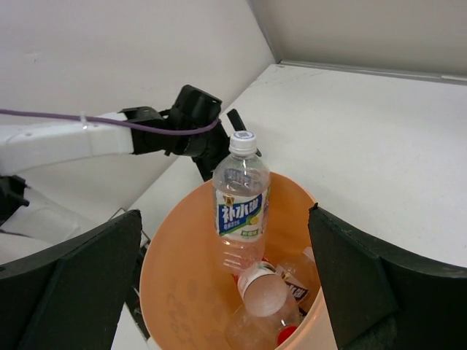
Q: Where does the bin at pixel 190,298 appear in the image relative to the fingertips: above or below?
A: below
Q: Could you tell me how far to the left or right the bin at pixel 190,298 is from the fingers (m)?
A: left by 0.059m
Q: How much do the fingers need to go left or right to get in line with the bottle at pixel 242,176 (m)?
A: right by 0.015m
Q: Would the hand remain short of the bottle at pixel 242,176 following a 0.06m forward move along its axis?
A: yes
